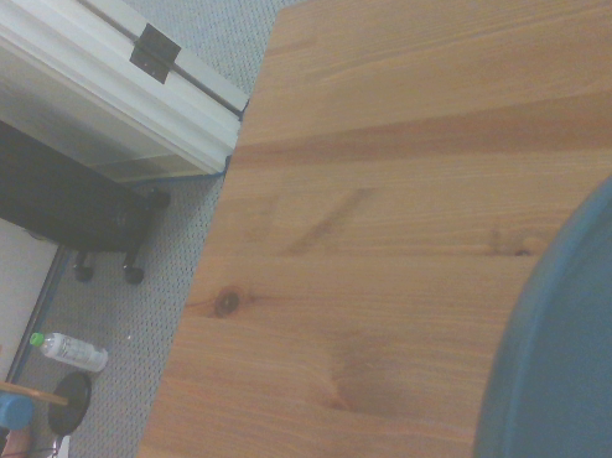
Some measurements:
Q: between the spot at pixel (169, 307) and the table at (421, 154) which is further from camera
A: spot at pixel (169, 307)
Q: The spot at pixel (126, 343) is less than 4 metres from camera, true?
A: yes
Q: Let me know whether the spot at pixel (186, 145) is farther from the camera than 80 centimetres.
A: yes
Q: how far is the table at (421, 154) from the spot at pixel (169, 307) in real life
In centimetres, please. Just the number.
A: 133.0
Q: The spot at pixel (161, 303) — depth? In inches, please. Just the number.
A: 68.6
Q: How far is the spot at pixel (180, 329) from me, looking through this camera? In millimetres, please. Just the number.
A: 542
